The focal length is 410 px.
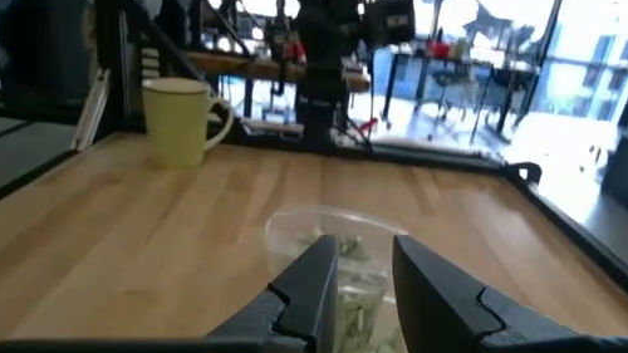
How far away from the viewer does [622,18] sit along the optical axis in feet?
12.978

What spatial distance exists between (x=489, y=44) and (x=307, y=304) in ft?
15.530

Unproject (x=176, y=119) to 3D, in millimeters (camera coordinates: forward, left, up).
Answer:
(590, 192, 79)

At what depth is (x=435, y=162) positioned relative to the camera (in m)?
0.763

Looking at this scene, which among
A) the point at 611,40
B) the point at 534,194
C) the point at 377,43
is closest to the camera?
the point at 377,43

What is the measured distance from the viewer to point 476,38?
420.3 cm

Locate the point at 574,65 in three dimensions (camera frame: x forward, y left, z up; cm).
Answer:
(414.6, -273.1, 115.9)

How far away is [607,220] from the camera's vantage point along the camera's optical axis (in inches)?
107.98

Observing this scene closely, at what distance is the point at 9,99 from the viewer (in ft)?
2.522

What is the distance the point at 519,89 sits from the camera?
428.7 centimetres

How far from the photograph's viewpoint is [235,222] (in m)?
0.494

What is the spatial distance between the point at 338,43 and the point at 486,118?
4.314 metres

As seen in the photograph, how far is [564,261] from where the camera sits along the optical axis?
49.1cm

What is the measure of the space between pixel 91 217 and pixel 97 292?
5.36 inches

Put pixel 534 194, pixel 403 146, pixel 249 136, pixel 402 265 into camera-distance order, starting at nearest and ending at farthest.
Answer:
pixel 402 265 < pixel 534 194 < pixel 249 136 < pixel 403 146

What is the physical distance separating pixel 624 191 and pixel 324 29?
3.479 metres

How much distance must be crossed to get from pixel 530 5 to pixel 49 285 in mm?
4805

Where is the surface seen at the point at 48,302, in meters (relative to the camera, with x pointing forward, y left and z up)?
(0.342, 0.216, -0.103)

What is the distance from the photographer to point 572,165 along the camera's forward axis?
378.2cm

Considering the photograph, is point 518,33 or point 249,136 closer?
point 249,136

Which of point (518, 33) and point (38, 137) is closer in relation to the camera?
point (38, 137)

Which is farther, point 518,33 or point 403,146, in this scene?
point 518,33

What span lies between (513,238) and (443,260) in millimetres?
513
